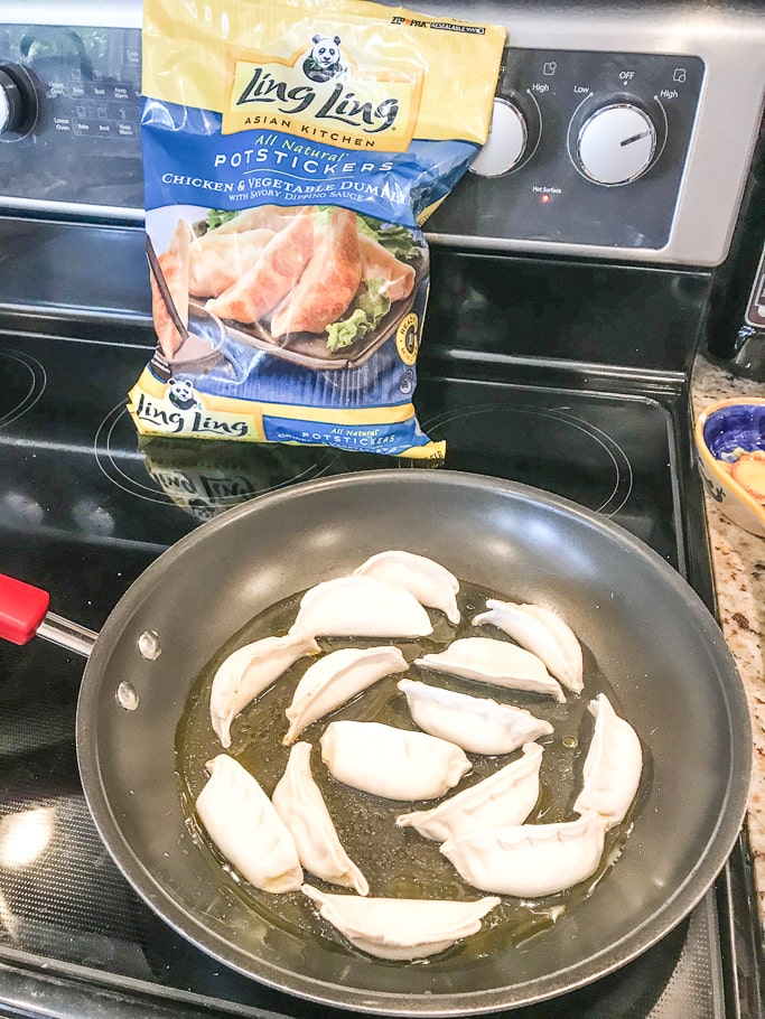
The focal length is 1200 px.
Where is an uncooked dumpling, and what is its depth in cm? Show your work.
Pixel: (401, 923)
Edges: (320, 914), (479, 925)
Apparent size = sqrt((479 - 320)**2 + (925 - 914)**2) = 159 px
Actual size ~ 7.1 cm
Distance = focal length * actual size / apparent size = 1200 * 7.1 / 159 = 53.6 cm
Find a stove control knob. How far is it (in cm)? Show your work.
Pixel: (614, 143)
Edges: (571, 158), (655, 129)
Apparent size = sqrt((655 - 571)**2 + (158 - 129)**2) = 89 px
Actual size ~ 5.0 cm
Distance = focal length * actual size / apparent size = 1200 * 5.0 / 89 = 67.4 cm
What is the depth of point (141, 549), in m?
0.70
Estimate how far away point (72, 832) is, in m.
0.56
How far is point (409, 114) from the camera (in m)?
0.68
